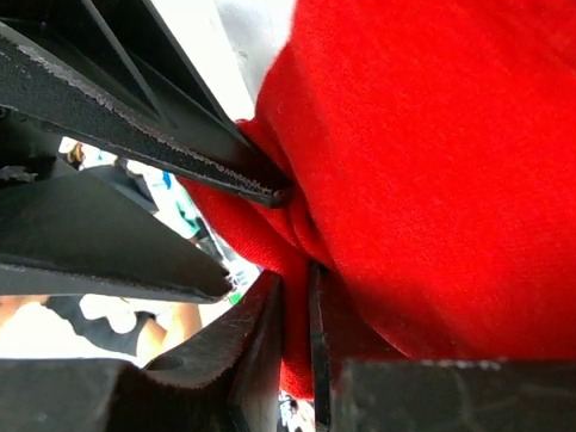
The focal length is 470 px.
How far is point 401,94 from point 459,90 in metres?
0.012

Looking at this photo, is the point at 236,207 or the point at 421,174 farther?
the point at 236,207

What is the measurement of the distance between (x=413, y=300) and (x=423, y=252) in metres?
0.015

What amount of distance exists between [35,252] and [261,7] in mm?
88

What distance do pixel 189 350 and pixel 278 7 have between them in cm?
8.0

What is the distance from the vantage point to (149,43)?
0.455 feet

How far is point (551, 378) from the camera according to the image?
0.105 ft

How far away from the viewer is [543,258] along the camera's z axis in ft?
0.264

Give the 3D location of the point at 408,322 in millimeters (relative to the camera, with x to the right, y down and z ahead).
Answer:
(30, 27, 115)

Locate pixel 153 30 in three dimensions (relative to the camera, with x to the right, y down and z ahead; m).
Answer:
(-0.039, -0.054, 0.138)

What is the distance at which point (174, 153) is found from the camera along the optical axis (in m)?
0.113

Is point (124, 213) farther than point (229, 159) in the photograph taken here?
Yes

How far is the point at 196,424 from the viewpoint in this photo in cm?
5.5

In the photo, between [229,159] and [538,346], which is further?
[229,159]

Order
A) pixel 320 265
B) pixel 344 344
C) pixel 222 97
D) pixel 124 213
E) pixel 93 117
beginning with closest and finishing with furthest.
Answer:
pixel 344 344 < pixel 93 117 < pixel 320 265 < pixel 124 213 < pixel 222 97

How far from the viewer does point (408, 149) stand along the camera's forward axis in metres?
0.094

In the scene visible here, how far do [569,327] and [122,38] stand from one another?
0.451ft

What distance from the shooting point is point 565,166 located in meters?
0.072

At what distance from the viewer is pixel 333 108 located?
10.6 cm

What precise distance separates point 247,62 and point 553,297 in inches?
4.42

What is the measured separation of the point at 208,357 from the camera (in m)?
0.078

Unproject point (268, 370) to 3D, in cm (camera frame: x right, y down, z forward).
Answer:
(-0.5, 3.9, 12.0)

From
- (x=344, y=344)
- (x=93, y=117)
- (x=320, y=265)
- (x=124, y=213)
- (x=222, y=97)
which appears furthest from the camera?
(x=222, y=97)
